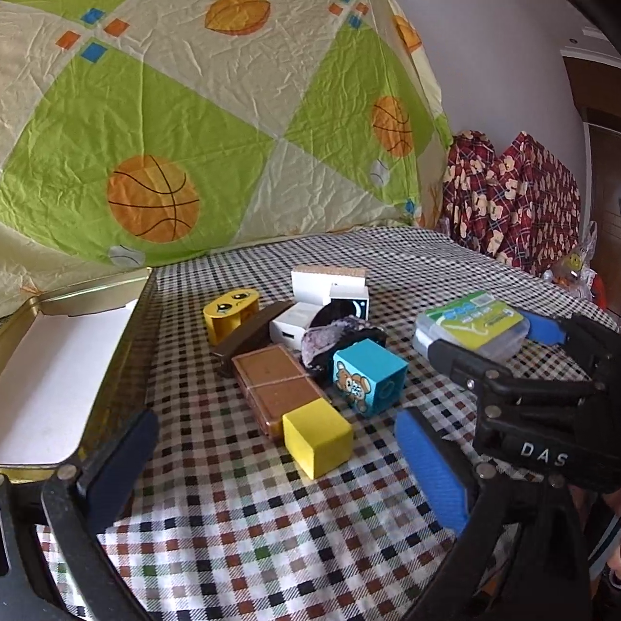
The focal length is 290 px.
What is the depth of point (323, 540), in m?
0.104
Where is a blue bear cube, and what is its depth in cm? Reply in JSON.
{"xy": [370, 374], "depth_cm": 16.2}
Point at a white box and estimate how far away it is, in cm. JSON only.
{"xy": [312, 281], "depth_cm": 29.5}
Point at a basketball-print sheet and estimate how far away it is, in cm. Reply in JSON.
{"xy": [75, 141], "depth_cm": 31.0}
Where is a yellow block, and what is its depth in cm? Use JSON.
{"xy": [317, 436], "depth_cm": 12.8}
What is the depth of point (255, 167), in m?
0.464
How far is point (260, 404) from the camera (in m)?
0.166
